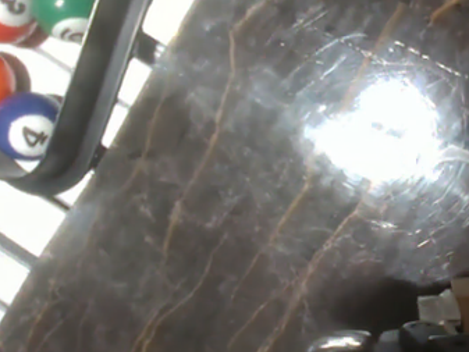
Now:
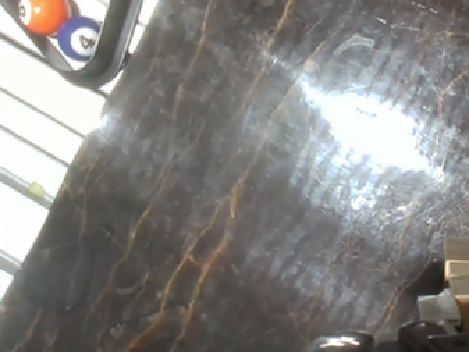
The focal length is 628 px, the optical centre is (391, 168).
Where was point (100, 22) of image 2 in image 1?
[59, 102]
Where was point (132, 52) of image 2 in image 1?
[108, 145]
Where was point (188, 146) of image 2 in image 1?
[184, 296]
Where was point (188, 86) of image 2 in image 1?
[190, 205]
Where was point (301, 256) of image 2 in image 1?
out of view
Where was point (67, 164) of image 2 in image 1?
[3, 308]
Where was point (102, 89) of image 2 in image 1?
[60, 198]
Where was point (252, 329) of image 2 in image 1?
out of view
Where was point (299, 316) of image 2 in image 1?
out of view
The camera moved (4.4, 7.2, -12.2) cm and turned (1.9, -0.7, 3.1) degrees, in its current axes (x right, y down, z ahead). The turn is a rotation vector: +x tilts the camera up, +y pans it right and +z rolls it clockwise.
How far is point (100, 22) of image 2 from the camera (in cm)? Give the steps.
In image 1: (59, 102)
Lens distortion: small
Without the rotation = (59, 102) rotated by (-1.9, 0.7, -3.1) degrees = (67, 141)
Parallax in y = 141 - 22 = 119 px
Pixels from centre = 141 - 168 = -27 px
Depth = (focal length * move down - pixels from centre * move ahead) / parallax = (628 * 7.2 - (-27) * (-12.2)) / 119 = (4521.6 - 329.4) / 119 = 4192.2 / 119 = 35.2 cm
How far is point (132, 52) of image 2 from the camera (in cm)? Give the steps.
In image 1: (108, 145)
Lens distortion: small
Without the rotation = (108, 145) rotated by (-1.9, 0.7, -3.1) degrees = (117, 181)
Parallax in y = 181 - 52 = 129 px
Pixels from centre = 181 - 168 = 13 px
Depth = (focal length * move down - pixels from centre * move ahead) / parallax = (628 * 7.2 - 13 * (-12.2)) / 129 = (4521.6 - (-158.6)) / 129 = 4680.2 / 129 = 36.3 cm
